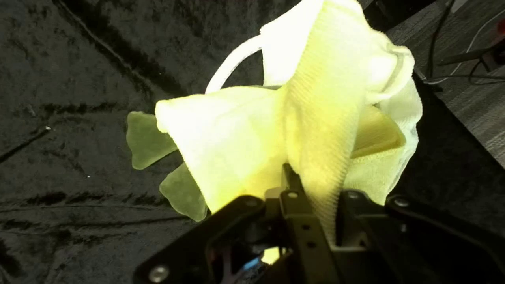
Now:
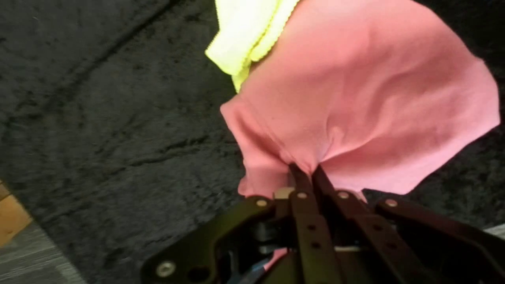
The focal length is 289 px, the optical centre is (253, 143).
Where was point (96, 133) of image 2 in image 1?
out of view
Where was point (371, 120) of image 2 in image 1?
out of view
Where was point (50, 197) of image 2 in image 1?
out of view
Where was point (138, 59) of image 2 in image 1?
out of view
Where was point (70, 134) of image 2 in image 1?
out of view
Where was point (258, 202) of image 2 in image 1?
on the gripper
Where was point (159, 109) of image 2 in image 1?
out of view
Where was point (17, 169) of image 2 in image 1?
out of view
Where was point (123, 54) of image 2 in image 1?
out of view
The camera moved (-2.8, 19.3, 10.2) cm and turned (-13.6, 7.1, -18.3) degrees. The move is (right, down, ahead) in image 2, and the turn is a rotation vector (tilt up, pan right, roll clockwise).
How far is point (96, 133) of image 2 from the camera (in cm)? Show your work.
Match in image 1: out of view, so can't triangulate
Depth by eye ≈ 31.2 cm
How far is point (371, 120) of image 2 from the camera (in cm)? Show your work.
Match in image 1: out of view, so can't triangulate
Depth by eye ≈ 16.4 cm
